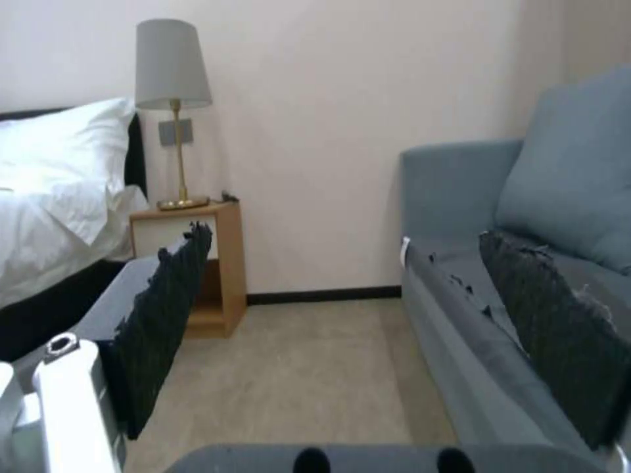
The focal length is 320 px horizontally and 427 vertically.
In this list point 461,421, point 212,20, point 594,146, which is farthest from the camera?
point 212,20

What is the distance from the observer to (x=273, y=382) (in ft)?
3.666

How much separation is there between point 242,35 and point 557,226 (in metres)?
1.455

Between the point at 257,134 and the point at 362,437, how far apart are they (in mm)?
1194

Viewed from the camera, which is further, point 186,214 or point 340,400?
point 186,214

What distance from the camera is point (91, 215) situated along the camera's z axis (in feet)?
3.639

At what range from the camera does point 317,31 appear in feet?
5.093

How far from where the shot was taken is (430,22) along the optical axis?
1.506m

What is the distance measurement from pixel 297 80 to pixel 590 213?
48.61 inches

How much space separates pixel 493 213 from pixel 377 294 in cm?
62.3

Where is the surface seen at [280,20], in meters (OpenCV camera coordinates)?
(-0.174, -0.799, 1.557)

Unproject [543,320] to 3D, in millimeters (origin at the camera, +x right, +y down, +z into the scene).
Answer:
(63, 17, 88)

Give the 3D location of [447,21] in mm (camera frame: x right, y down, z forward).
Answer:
(617, -766, 1500)

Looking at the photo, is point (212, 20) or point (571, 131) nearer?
point (571, 131)

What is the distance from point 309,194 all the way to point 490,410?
1.209m

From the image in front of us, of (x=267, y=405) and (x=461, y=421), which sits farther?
(x=267, y=405)

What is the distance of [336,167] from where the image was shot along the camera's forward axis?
1633 millimetres

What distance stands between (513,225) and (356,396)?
0.796 m

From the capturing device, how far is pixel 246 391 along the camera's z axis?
3.576 ft

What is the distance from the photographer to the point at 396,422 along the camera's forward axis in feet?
3.014

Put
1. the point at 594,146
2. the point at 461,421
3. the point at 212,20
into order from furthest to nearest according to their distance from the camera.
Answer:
the point at 212,20
the point at 594,146
the point at 461,421

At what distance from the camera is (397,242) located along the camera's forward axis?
165.5cm

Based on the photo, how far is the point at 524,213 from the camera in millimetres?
1161
